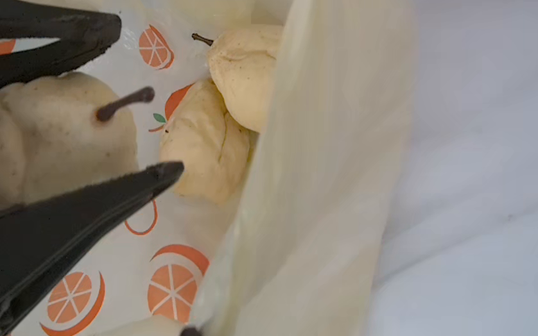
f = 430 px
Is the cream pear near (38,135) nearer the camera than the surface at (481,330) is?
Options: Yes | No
Yes

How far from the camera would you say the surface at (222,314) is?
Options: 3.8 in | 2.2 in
3.8 in

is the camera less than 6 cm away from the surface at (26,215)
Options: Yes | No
No

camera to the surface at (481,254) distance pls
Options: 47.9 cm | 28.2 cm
28.2 cm

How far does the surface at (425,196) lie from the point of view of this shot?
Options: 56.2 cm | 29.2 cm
29.2 cm

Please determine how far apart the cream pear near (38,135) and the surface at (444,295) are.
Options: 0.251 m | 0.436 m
0.251 m

